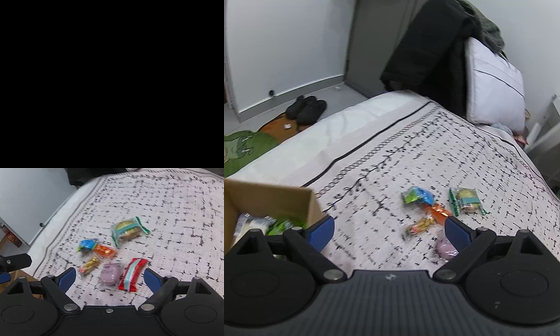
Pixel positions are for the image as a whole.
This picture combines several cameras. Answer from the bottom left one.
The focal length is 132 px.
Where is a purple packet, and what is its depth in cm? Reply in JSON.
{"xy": [111, 274], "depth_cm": 22.5}
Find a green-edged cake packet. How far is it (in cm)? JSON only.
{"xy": [126, 229], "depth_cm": 26.9}
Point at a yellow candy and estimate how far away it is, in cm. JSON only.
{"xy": [89, 267], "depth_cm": 26.4}
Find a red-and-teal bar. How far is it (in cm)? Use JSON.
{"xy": [132, 274], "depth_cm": 20.6}
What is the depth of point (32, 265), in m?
0.38
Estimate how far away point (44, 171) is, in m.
1.16
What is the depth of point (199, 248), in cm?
19.1
